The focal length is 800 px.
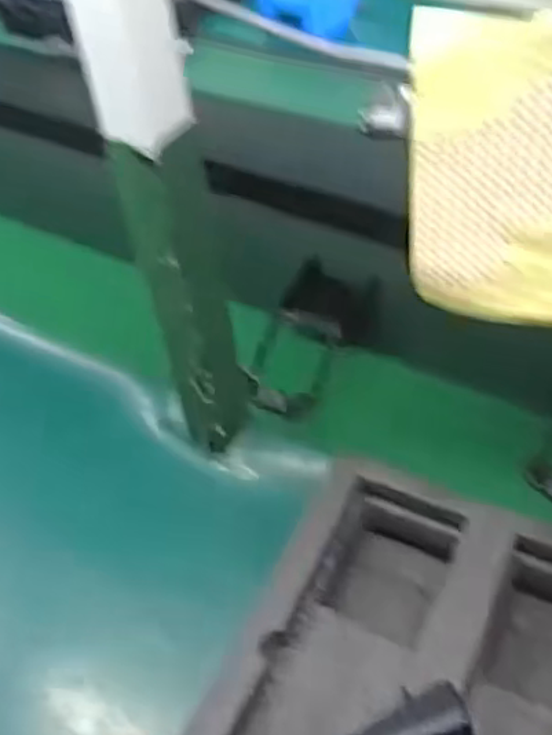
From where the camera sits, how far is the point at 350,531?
0.59 m

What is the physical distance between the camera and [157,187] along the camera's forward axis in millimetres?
500

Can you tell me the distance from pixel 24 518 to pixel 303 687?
471mm

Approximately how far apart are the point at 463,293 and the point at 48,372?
21.96 inches

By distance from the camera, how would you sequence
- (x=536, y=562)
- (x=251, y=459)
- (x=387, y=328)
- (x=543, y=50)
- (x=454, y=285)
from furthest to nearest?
1. (x=387, y=328)
2. (x=251, y=459)
3. (x=536, y=562)
4. (x=454, y=285)
5. (x=543, y=50)

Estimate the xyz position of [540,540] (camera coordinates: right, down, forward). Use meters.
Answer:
(0.177, 0.114, 0.531)

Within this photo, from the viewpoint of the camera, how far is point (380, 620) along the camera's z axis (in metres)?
0.59

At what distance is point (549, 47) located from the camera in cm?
34.2

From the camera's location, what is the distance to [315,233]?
83.0cm

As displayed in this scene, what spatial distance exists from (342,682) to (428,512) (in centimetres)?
12.2

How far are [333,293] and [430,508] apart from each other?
0.32 m

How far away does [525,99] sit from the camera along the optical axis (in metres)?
0.37

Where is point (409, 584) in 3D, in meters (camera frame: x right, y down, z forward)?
(0.098, 0.156, 0.587)

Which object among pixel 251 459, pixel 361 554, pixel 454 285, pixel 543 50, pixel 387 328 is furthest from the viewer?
pixel 387 328

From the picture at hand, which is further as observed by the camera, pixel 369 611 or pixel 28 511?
pixel 28 511

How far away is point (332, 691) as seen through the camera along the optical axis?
502 millimetres

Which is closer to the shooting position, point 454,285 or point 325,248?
point 454,285

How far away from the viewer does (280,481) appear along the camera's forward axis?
0.71 metres

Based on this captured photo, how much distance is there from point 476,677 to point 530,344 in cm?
35.3

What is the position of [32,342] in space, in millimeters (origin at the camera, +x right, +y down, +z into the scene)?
(-257, -30, 872)

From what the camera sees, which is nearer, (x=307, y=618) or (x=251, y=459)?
(x=307, y=618)

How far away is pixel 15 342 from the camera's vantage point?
885 mm

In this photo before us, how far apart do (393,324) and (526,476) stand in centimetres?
23.1
